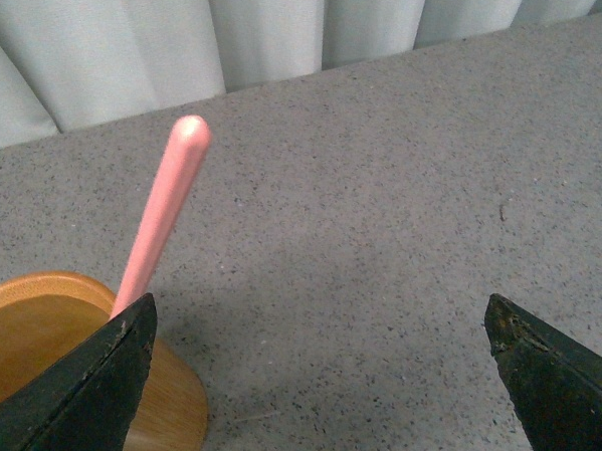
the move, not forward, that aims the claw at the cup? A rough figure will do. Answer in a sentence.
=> The gripper is lined up with the cup once it moves 112 mm to the left and 50 mm down.
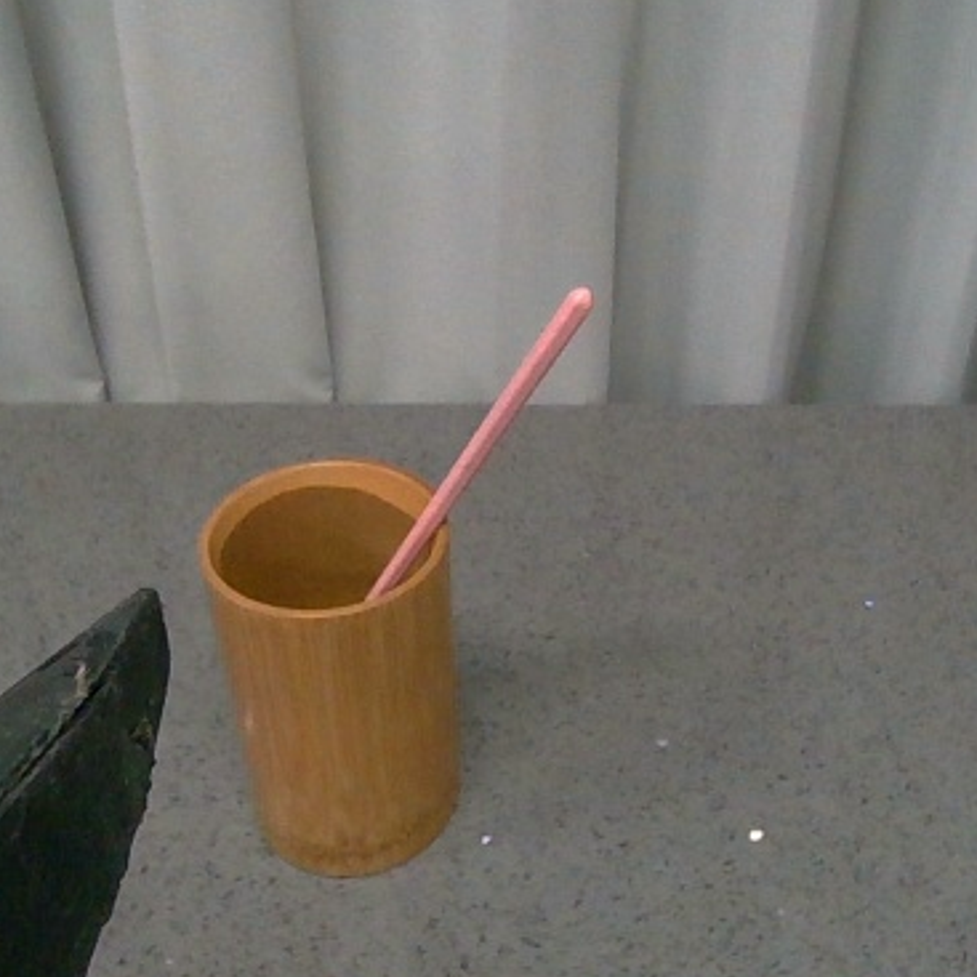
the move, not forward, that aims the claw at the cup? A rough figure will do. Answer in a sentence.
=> The gripper is lined up with the cup once it moves 55 mm to the left and 175 mm down.
